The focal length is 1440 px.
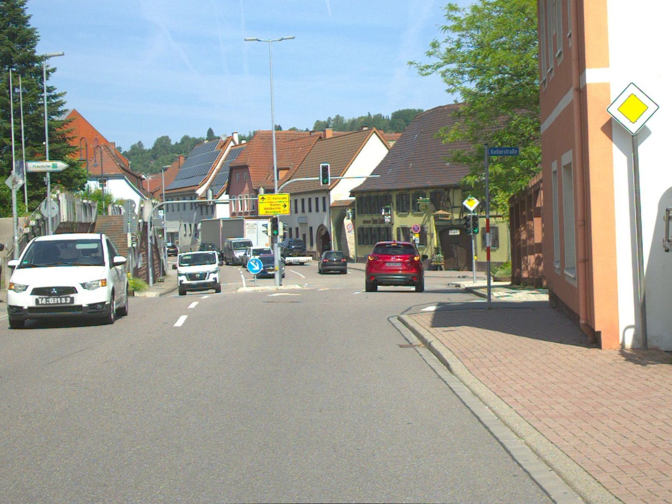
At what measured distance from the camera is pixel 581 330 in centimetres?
1939

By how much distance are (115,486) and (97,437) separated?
210 cm

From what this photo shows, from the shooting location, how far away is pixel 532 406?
12.3 metres

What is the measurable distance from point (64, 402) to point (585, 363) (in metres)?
5.70

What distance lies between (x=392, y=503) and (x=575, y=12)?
1259 cm

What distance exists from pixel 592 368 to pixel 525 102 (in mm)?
29807

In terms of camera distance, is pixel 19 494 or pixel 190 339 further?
pixel 190 339

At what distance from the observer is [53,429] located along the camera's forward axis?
11062mm

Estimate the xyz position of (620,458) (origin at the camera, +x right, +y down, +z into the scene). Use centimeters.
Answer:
(184, 133, 933)

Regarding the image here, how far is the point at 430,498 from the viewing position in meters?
8.22

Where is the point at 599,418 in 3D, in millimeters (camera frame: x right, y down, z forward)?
(2047, 1289, 11209)

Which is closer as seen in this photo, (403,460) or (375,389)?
(403,460)

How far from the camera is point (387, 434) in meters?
10.8

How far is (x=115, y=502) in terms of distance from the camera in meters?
8.12

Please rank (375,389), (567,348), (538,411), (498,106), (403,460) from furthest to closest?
(498,106)
(567,348)
(375,389)
(538,411)
(403,460)

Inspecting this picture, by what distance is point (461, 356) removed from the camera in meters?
16.8

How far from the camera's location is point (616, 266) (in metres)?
15.9

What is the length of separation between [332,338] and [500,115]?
21756 millimetres

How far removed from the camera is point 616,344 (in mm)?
15904

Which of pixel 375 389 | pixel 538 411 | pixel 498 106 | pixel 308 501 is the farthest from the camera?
pixel 498 106

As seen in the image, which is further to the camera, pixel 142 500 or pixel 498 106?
pixel 498 106

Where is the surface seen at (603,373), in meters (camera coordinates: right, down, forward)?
(2.70, 1.21, 14.55)

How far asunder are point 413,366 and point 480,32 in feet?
83.4
